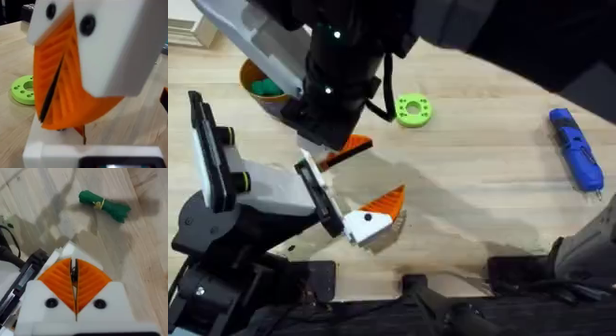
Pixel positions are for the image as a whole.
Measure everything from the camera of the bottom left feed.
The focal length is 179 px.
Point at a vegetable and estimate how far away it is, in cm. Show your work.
Pixel: (104, 204)
Edges: (81, 191), (127, 215)
Size in pixels = √((127 - 81)² + (215 - 191)²) = 52 px
Actual size ≈ 9.6 cm
Distance from the camera = focal length × actual size / size in pixels = 179 × 9.6 / 52 = 33.0 cm
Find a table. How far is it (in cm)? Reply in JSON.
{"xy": [167, 222], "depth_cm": 34.7}
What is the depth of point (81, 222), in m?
0.369
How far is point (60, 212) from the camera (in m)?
0.369
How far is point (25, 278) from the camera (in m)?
0.200
